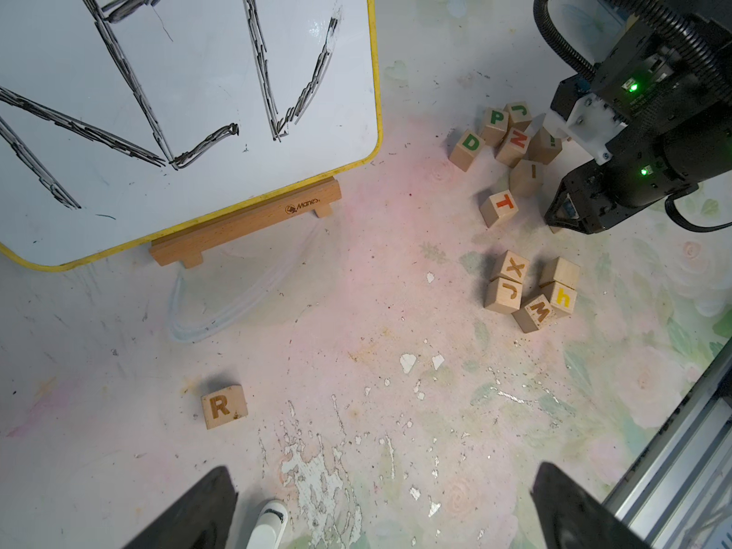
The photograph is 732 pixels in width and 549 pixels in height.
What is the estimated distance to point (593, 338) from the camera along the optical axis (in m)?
0.36

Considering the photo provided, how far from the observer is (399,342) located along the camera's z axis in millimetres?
345

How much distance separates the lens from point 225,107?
0.27 metres

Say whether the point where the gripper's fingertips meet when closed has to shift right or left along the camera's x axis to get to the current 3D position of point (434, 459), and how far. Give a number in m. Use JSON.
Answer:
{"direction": "right", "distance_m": 0.068}

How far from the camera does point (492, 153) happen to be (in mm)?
422

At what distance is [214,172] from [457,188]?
0.919 feet

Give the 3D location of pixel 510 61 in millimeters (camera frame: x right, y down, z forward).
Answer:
(219, -299, 470)

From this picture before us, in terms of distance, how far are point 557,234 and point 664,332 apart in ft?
0.59

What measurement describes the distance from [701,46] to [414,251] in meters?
0.26

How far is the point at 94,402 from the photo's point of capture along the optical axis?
31.3 centimetres

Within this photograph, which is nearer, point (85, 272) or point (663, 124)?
point (663, 124)

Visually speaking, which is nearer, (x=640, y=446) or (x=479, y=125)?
(x=640, y=446)

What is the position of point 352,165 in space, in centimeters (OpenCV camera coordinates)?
(-1.4, -10.9, 34.3)

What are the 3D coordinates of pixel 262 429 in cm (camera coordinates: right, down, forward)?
(-10.5, 14.9, 31.4)

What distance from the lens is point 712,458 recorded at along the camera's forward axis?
0.33 m

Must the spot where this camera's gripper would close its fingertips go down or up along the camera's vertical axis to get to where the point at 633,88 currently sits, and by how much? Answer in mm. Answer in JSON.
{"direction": "up", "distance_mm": 173}

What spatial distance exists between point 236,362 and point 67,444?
165mm

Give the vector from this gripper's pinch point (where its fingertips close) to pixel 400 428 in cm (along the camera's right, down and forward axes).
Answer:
(3.2, 10.0, 22.9)

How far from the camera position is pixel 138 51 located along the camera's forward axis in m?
0.23

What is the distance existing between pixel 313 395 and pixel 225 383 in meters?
0.09

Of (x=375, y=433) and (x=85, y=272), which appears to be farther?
(x=85, y=272)

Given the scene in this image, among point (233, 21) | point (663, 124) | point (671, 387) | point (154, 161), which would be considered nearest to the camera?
point (663, 124)

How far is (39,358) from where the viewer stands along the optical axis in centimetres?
32.1

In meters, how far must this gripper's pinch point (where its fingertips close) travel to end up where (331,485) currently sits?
0.26

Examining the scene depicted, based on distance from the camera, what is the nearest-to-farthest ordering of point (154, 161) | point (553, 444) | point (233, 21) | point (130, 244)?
point (233, 21)
point (154, 161)
point (130, 244)
point (553, 444)

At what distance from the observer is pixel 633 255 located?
15.62 inches

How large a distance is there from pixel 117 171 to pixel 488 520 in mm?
458
